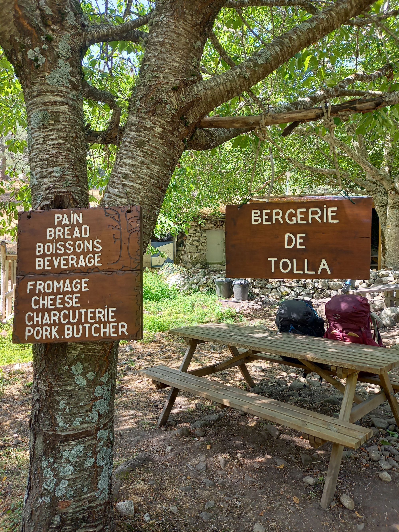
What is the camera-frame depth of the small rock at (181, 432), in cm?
318.2
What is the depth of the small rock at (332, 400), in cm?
372.1
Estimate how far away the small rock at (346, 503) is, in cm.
229.1
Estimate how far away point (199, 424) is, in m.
3.342
